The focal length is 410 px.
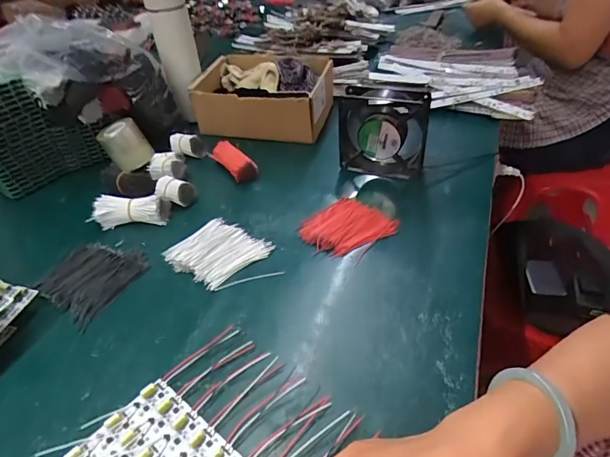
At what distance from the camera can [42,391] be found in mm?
384

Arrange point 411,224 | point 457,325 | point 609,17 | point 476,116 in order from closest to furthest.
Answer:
point 457,325 → point 411,224 → point 476,116 → point 609,17

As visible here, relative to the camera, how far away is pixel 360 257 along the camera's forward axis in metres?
0.49

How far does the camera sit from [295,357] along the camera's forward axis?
38.5 centimetres

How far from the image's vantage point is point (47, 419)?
1.184 ft

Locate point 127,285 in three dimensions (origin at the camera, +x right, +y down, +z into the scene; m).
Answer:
(-0.204, 0.066, 0.477)

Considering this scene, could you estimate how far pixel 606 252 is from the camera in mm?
742

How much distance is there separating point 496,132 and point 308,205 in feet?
1.16

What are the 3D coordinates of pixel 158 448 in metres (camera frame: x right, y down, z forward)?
(-0.119, 0.177, 0.333)

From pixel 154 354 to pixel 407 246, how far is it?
30.5 centimetres

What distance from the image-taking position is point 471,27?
1091mm

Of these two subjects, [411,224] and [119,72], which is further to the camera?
[119,72]

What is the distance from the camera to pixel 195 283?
0.48 m

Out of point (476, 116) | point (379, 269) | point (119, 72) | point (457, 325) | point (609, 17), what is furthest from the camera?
point (609, 17)

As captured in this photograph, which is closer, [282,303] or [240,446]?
[240,446]

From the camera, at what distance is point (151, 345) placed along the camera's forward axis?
0.41 meters

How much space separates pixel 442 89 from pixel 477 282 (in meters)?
0.44

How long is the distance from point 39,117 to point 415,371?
24.11 inches

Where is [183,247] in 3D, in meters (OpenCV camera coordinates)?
(-0.150, 0.024, 0.509)

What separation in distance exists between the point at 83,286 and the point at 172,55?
0.47 m

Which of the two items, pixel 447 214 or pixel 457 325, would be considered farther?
pixel 447 214

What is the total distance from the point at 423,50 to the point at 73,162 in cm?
81.6

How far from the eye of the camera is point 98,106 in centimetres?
63.7
